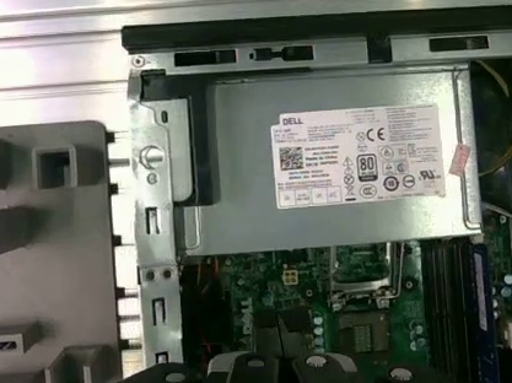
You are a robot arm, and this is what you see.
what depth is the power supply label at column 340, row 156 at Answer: 22.1 cm.
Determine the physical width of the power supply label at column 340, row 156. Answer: 4.2 cm.
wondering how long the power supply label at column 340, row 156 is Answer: 7.7 cm.
